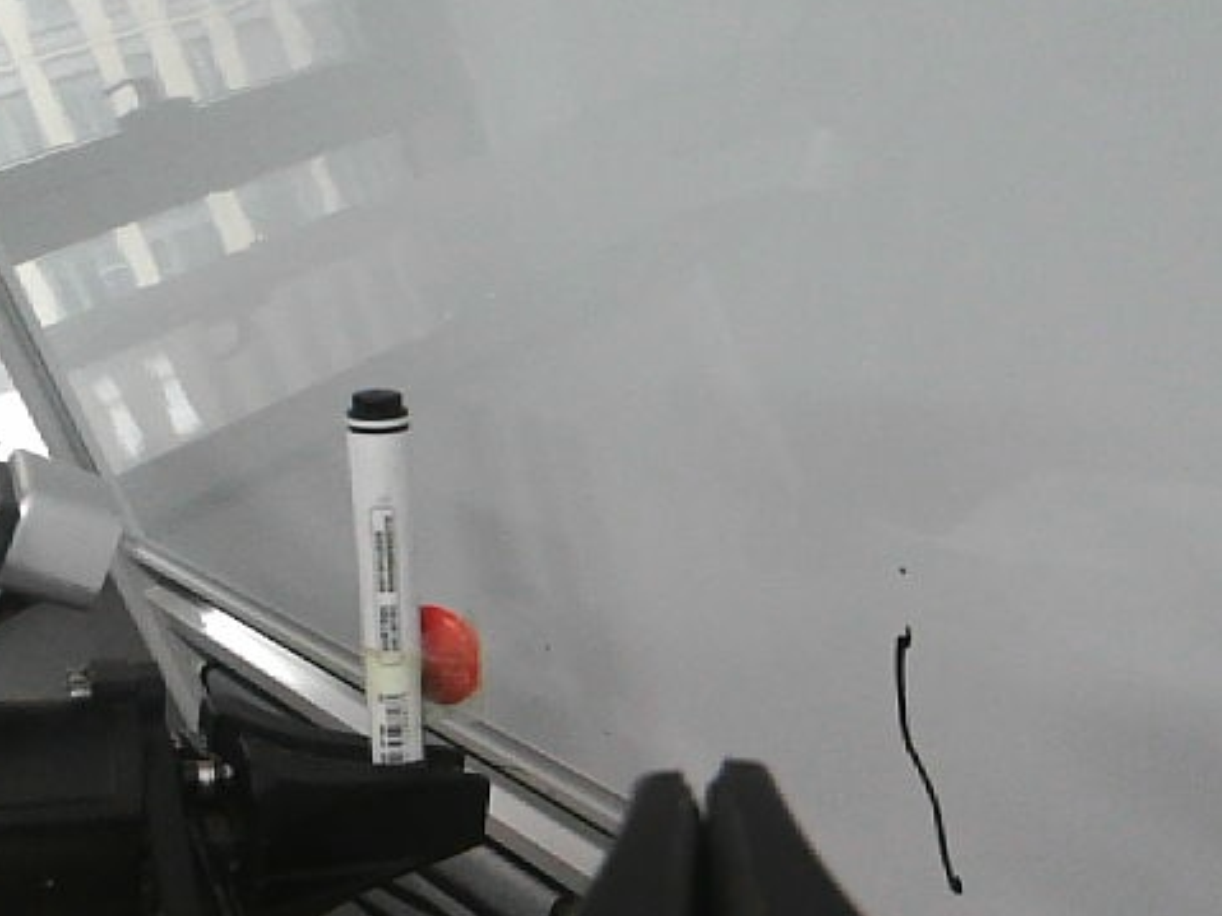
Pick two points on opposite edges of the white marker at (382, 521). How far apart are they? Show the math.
Physical size ≈ 10.1 cm
Endpoints: (375, 390), (397, 765)
Apparent size = √((397 − 375)² + (765 − 390)²) = 376 px
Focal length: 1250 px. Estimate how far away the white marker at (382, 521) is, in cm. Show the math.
Depth = focal length × physical size ÷ apparent size = 1250 × 10.1 ÷ 376 = 33.6 cm
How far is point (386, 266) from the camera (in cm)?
39.2
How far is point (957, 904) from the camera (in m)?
0.336
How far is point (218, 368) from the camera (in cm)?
54.1
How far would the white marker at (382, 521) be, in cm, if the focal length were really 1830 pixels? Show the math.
Depth = focal length × physical size ÷ apparent size = 1830 × 10.1 ÷ 376 = 49.2 cm
